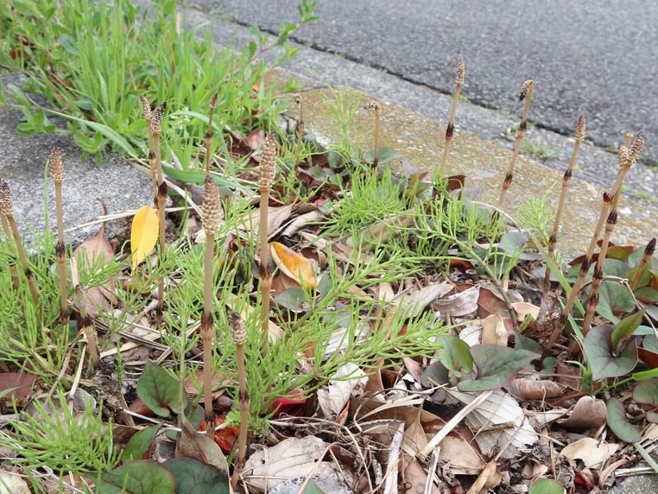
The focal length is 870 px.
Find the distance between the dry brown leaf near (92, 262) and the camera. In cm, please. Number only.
76.6
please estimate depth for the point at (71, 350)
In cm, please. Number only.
71.5
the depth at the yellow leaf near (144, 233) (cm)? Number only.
77.3
